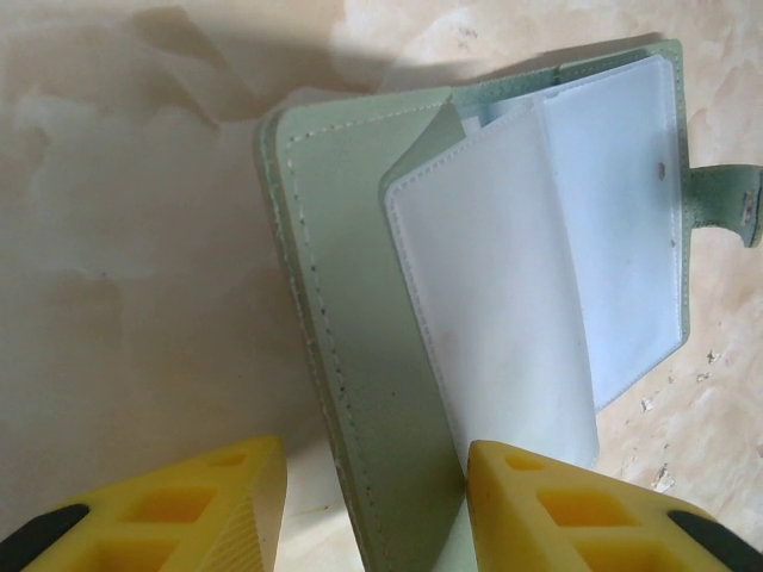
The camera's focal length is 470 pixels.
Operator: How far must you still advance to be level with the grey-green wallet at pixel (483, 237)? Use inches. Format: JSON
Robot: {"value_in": 0.8}
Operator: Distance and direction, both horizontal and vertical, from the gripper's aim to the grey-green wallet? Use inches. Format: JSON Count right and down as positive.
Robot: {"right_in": 0.8, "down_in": -1.6}
